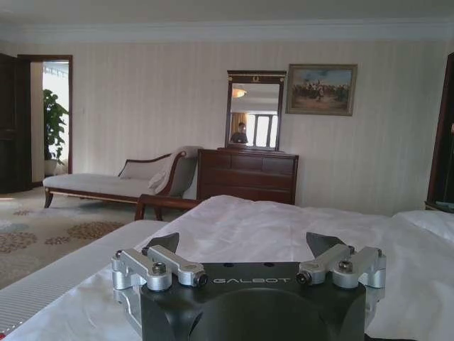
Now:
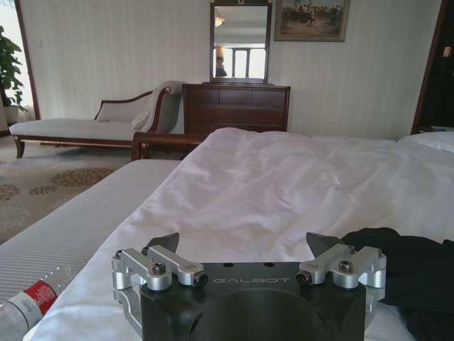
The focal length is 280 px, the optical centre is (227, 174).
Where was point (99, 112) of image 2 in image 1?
[123, 170]
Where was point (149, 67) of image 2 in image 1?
[171, 132]
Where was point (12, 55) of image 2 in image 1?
[60, 117]
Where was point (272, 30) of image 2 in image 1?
[284, 104]
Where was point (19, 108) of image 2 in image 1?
[57, 162]
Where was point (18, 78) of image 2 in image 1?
[61, 136]
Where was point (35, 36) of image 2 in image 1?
[79, 104]
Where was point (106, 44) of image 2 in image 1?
[136, 112]
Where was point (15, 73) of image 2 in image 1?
[60, 132]
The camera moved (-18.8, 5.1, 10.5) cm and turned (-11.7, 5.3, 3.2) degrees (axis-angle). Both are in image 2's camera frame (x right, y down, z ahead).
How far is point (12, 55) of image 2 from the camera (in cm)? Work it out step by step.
In image 1: (60, 117)
Lens distortion: small
With the camera's turn undone = (60, 117) rotated by (11.7, -5.3, -3.2) degrees = (5, 60)
Shift in x = 5 - 12 = -7 px, too small to triangulate
Estimated depth ≈ 416.5 cm
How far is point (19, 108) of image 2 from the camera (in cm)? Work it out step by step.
In image 1: (57, 162)
Lens distortion: small
With the camera's turn undone = (57, 162) rotated by (11.7, -5.3, -3.2) degrees = (12, 112)
Shift in x = 12 - 19 = -7 px, too small to triangulate
Estimated depth ≈ 452.8 cm
